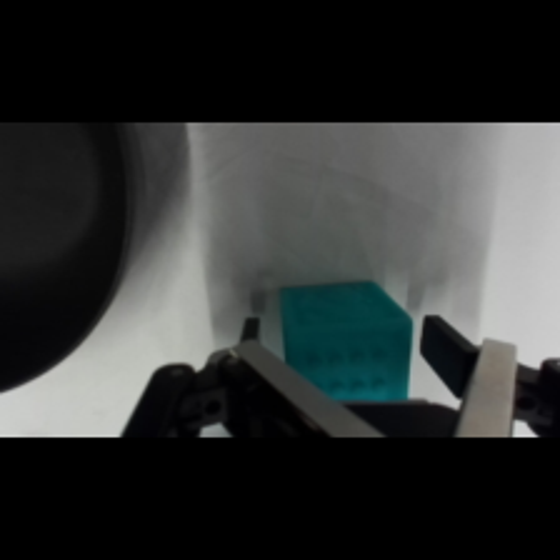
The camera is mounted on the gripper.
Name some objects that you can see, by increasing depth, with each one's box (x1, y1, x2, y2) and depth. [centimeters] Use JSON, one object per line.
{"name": "teal cube", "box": [280, 282, 412, 402], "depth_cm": 12.7}
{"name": "black round pan", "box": [0, 122, 132, 390], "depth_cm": 15.1}

